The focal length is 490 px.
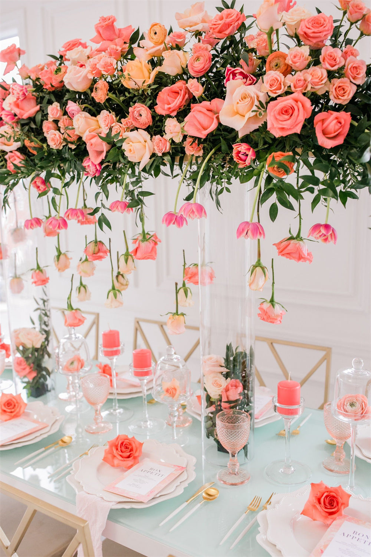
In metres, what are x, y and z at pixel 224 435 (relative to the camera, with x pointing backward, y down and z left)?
(-1.27, 0.41, -0.10)

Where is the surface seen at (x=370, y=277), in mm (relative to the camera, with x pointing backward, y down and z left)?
(-2375, -3, -906)

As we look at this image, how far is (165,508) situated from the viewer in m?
1.18

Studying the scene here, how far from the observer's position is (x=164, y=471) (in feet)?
4.23

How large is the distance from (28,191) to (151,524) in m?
1.17

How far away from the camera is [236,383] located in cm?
134

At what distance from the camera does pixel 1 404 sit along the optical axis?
1.67 meters

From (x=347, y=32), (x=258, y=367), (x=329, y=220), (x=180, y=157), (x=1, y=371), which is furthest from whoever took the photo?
(x=258, y=367)

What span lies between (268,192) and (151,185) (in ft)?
6.68

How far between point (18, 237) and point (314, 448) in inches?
50.1

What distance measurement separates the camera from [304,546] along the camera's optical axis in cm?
102

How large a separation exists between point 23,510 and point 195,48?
1.50m

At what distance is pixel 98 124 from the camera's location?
53.9 inches

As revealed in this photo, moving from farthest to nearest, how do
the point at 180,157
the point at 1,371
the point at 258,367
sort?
the point at 258,367, the point at 1,371, the point at 180,157

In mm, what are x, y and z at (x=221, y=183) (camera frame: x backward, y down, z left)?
(-1265, -247, -94)

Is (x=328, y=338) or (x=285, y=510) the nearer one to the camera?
(x=285, y=510)

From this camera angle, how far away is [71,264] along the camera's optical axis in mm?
3660

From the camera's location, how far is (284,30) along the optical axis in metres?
2.33

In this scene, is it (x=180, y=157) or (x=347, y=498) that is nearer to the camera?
(x=347, y=498)

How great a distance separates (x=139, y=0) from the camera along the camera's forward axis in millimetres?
2855

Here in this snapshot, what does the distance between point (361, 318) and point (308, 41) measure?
1712mm

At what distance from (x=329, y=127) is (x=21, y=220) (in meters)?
1.23

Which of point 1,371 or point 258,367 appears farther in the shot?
point 258,367
